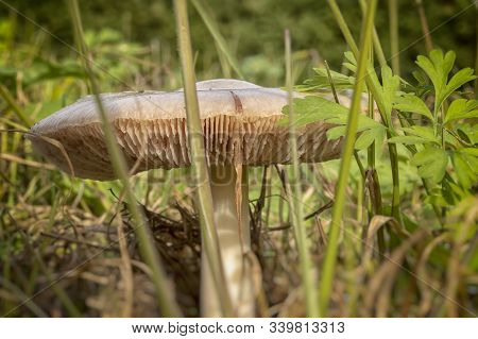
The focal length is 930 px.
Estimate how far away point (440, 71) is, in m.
0.277
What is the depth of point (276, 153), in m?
0.306
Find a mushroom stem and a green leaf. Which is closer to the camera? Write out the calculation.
Mushroom stem: pixel (229, 246), depth: about 30.7 cm
Green leaf: pixel (323, 113), depth: about 26.9 cm
Comparison: 26.9 < 30.7
Answer: green leaf
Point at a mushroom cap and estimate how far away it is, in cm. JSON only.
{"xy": [168, 130], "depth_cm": 28.2}
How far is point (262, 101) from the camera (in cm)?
27.3
